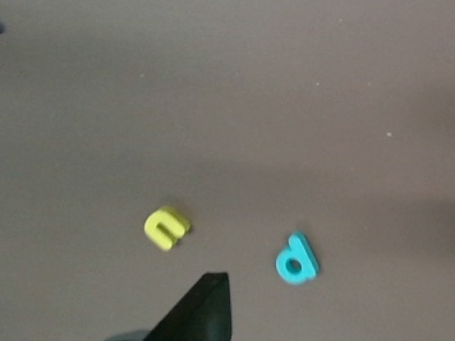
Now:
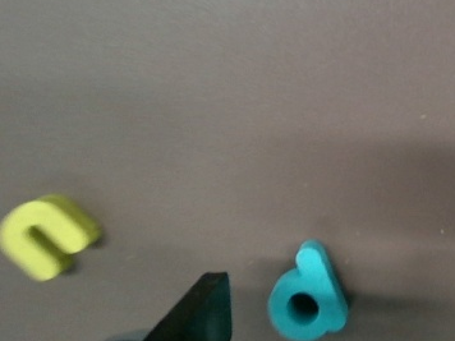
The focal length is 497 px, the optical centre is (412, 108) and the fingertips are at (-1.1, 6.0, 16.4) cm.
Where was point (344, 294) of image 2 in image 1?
[315, 259]
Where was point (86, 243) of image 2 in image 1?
[184, 232]
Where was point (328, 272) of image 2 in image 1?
[305, 249]
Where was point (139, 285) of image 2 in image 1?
[212, 253]
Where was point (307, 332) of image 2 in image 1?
[297, 278]
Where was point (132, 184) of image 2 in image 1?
[205, 201]
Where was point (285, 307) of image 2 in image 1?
[284, 265]
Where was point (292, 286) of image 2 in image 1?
[287, 255]
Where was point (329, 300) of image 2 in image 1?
[307, 262]
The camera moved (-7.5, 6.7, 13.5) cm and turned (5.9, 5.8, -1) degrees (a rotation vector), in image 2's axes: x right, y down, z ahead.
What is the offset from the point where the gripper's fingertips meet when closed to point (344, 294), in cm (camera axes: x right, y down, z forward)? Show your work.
Same point in image 1: (315, 259)
Lens distortion: small
Corrected for the turn = (315, 259) rotated by (-5.9, -5.8, 1) degrees = (253, 320)
Shift in x = 253 - 344 = -91 px
Pixels from centre = 253 - 412 = -159 px
Depth = (focal length × move right - pixels from centre × move ahead) / shift = (497 × (-7.5) - (-159) × 13.5) / (-91) = (-3727.5 - (-2146.5)) / (-91) = -1581 / (-91) = 17.4 cm
Right of the camera = (x - centre x) × depth / focal length = (344 - 412) × 17.4 / 497 = -2.4 cm
Down from the camera = (y - centre y) × depth / focal length = (294 - 108) × 17.4 / 497 = 6.5 cm
Offset = (right, down, depth) - fingertips = (-2.4, 6.5, 17.4) - (-1.1, 6.0, 16.4) = (-1.3, 0.5, 1.0) cm
Between the fingers? maybe
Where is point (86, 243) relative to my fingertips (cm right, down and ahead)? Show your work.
Same point in image 1: (184, 232)
Lens distortion: small
Corrected for the turn = (184, 232) rotated by (-5.9, -5.8, 1) degrees = (108, 292)
Shift in y = 292 - 243 = 49 px
Pixels from centre = 292 - 108 = 184 px
Depth = (focal length × move down - pixels from centre × move ahead) / shift = (497 × 6.7 - 184 × 13.5) / 49 = (3329.9 - 2484) / 49 = 845.9 / 49 = 17.3 cm
Right of the camera ≈ -11.5 cm
Down from the camera ≈ 4.8 cm
Offset = (right, down, depth) - fingertips = (-11.5, 4.8, 17.3) - (-1.1, 6.0, 16.4) = (-10.4, -1.2, 0.9) cm
Between the fingers? no
